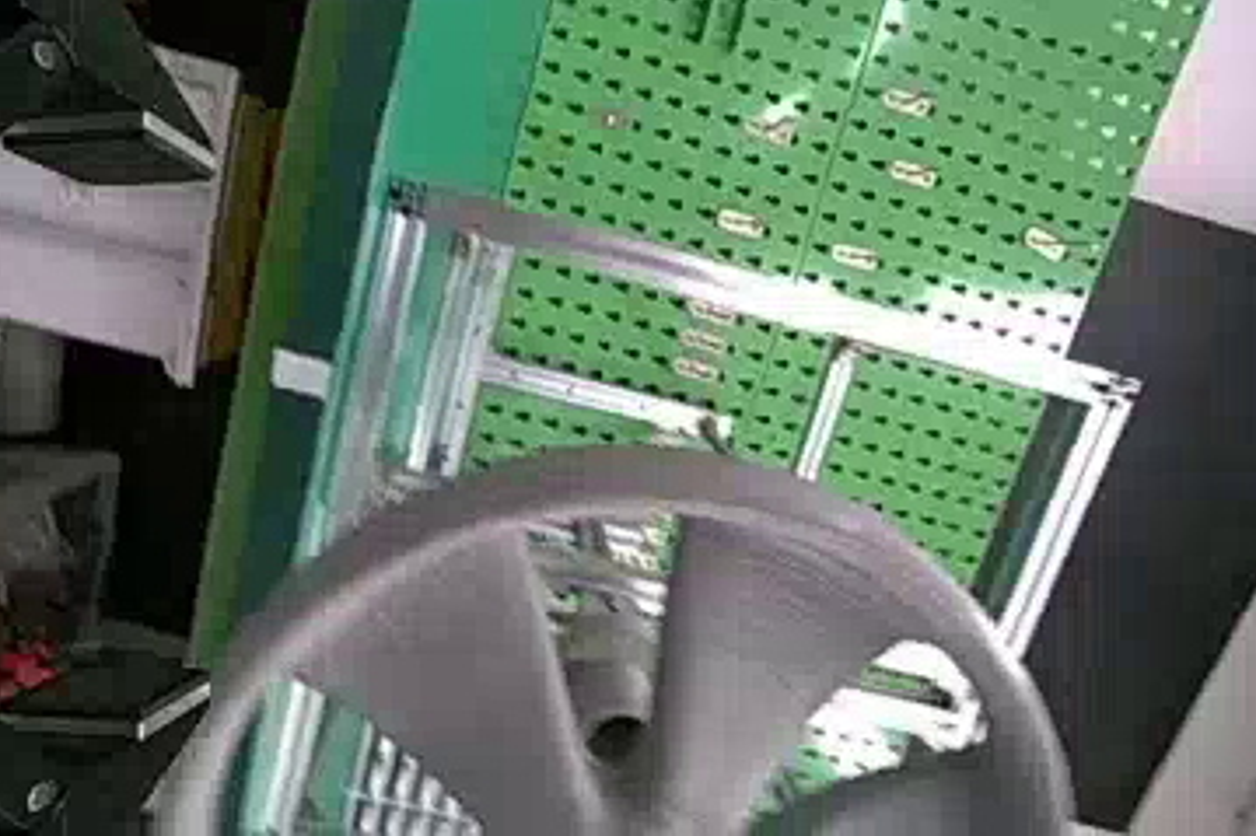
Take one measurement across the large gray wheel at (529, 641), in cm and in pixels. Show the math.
Physical size ≈ 22.2 cm
Edges: (236, 641), (995, 641)
Size in the image = 995 - 236 = 759 px
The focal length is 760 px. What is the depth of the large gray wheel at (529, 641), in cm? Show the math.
Depth = focal length * physical size / size in the image = 760 * 22.2 / 759 = 22.2 cm
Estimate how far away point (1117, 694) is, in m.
1.52
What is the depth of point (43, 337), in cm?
119.9
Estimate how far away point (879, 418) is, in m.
1.30
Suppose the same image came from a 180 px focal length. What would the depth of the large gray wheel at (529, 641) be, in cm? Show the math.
Depth = focal length * physical size / size in the image = 180 * 22.2 / 759 = 5.3 cm
